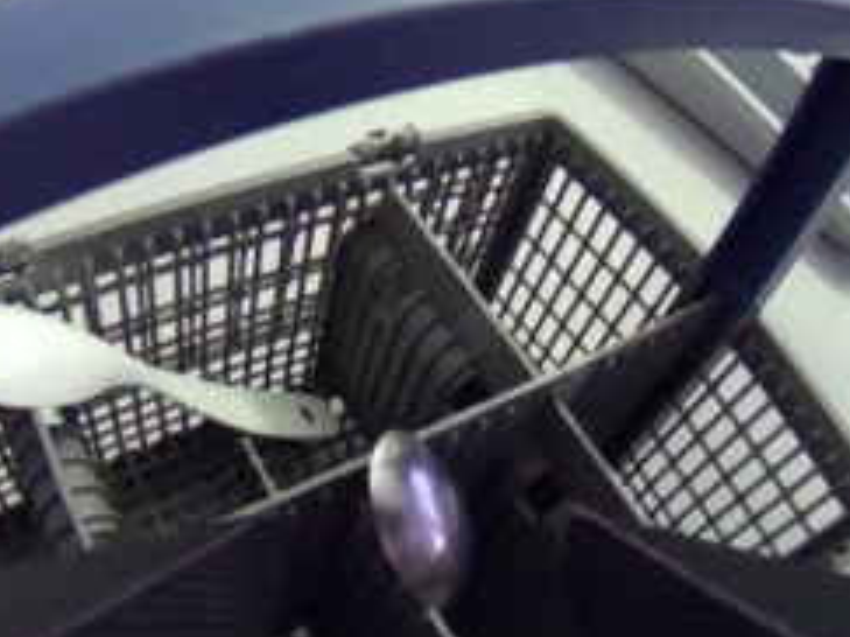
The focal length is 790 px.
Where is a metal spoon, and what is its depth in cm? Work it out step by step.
Pixel: (414, 509)
Opposite edges: (378, 539), (463, 497)
Apparent span = sqrt((463 - 378)^2 + (539 - 497)^2) = 95 px
Real span ≈ 1.7 cm
Depth = focal length * real span / apparent span = 790 * 1.7 / 95 = 14.1 cm
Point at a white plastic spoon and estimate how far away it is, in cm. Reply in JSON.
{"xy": [92, 379], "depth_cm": 16.0}
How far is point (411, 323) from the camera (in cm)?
20.5
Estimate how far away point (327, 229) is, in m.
0.213
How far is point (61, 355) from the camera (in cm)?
15.5
